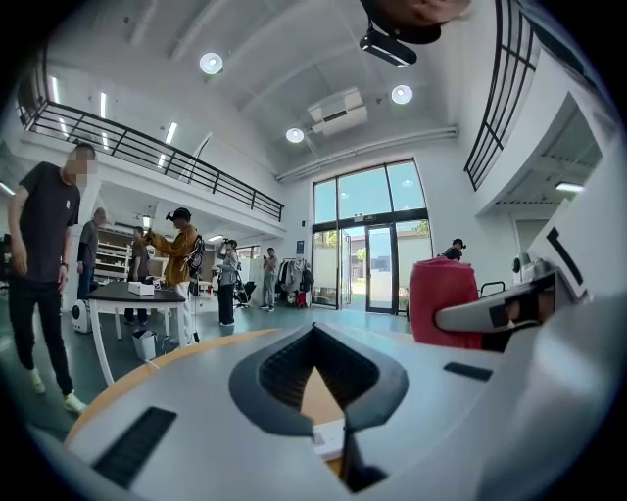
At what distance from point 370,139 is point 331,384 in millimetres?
5411

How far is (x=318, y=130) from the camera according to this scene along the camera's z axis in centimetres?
366.9

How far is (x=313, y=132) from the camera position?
3.951 metres

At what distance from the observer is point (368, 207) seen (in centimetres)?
422.3

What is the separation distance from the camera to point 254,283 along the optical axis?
14.743 feet

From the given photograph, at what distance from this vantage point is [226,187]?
3345 mm

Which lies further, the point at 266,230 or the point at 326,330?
the point at 266,230

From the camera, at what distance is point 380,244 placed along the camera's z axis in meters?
4.054

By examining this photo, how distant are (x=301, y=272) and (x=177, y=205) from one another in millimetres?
3635

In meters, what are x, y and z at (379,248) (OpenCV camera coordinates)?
(1.928, -0.095, 4.057)

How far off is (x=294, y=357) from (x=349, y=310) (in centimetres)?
441.9

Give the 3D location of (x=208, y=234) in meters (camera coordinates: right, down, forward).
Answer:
(-3.481, -0.568, 4.319)

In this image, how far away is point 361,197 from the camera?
4359 millimetres

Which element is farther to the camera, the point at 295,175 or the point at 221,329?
the point at 295,175

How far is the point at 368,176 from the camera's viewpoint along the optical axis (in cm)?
431.3

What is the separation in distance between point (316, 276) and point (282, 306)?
1465mm

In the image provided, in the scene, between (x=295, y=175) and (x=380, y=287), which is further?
(x=295, y=175)
